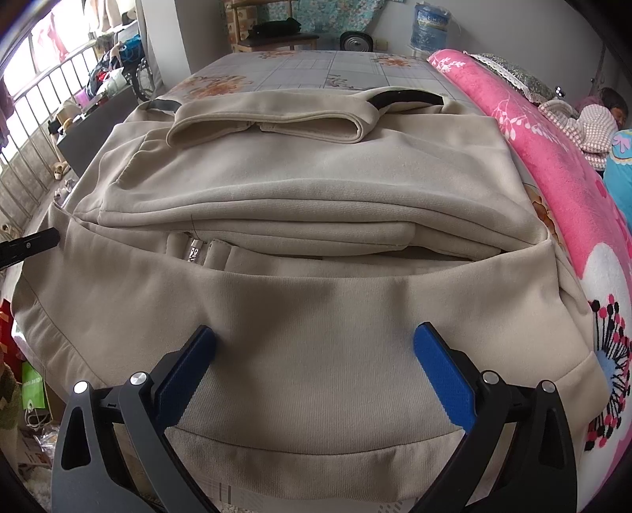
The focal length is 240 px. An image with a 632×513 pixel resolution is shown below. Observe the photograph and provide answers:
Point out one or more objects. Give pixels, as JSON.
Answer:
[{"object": "pink blanket", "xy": [553, 189]}]

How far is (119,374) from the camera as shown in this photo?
0.098m

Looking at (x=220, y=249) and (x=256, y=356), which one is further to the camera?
(x=220, y=249)

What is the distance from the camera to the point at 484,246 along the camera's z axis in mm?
119

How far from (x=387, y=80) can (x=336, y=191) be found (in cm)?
34.9

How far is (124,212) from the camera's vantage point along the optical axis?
13.7cm

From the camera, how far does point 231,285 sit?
11.4 centimetres

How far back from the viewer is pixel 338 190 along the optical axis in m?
0.123

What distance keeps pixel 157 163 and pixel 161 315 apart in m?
0.155

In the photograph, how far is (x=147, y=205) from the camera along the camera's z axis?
136 millimetres

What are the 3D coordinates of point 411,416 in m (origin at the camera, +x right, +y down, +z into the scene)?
(0.047, 0.073, 0.092)

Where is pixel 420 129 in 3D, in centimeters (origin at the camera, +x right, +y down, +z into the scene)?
(10.6, -13.0, 19.6)

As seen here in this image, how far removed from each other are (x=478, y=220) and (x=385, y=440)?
124 millimetres

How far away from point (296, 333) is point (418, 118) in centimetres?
23.5

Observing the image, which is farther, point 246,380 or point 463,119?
point 463,119

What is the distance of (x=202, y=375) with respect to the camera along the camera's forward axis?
0.090m

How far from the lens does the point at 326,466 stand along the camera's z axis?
80 millimetres
